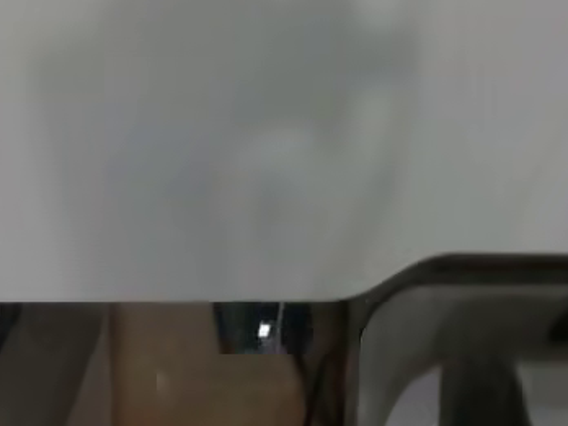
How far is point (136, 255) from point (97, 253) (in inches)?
0.71

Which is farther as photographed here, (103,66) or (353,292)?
(353,292)

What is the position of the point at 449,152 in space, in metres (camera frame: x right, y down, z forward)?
(0.077, -0.028, 0.462)

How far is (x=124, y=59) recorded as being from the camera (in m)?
0.44

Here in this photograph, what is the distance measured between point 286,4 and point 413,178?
101 millimetres

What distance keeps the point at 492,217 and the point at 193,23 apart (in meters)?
0.17

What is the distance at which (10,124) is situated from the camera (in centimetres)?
45.0

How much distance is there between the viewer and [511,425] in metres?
0.10

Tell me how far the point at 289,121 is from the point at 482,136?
90mm

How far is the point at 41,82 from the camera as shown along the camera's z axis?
0.44m

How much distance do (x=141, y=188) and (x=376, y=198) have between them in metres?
0.11

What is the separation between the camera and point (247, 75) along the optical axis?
0.45 metres

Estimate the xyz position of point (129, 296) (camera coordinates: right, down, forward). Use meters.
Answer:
(-0.073, 0.040, 0.480)

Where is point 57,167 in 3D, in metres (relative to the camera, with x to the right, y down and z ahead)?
(-0.102, -0.021, 0.457)

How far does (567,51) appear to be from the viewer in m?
0.45

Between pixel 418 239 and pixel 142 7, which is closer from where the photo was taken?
pixel 142 7

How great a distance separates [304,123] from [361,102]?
0.03m

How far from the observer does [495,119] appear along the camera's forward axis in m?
0.46

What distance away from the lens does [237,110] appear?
0.45 metres

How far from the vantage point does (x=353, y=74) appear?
17.65 inches
